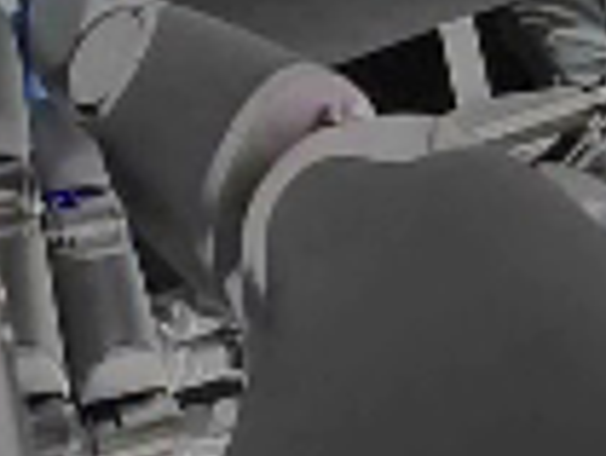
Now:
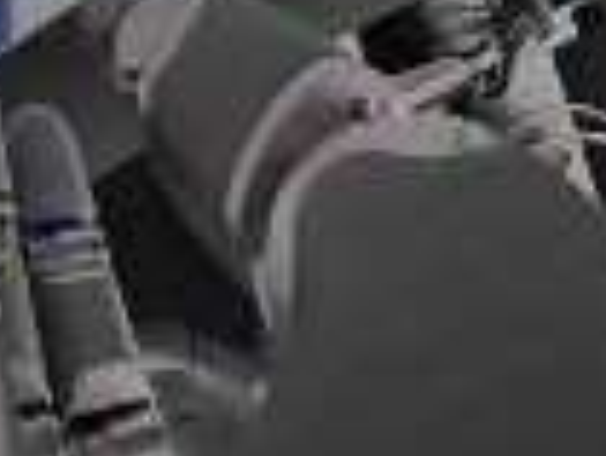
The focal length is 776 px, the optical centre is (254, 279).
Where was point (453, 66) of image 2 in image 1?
[569, 96]
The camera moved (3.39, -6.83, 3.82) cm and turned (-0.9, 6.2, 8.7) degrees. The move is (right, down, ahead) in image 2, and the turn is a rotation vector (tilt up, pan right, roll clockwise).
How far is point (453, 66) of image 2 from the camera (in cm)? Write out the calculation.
In image 1: (569, 96)
Lens distortion: too large to triangulate
Estimated depth ≈ 153.2 cm
